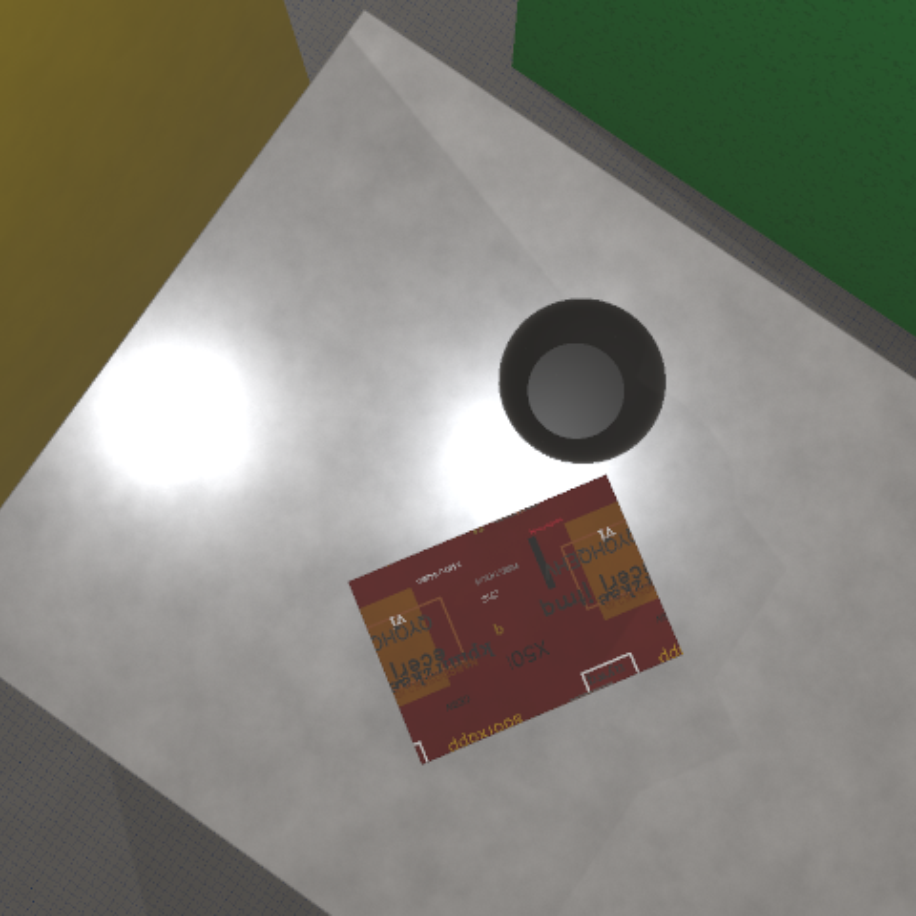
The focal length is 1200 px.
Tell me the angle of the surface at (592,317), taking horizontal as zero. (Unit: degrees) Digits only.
65
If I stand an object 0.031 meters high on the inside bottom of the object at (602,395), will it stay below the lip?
yes
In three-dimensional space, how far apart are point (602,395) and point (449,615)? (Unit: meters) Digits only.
0.252
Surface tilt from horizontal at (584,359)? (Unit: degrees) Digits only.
0
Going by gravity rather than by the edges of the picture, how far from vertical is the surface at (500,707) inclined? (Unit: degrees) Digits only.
90
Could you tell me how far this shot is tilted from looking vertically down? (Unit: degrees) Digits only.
5
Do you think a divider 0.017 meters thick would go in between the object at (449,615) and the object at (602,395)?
no
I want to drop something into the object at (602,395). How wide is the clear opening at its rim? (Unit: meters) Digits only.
0.146
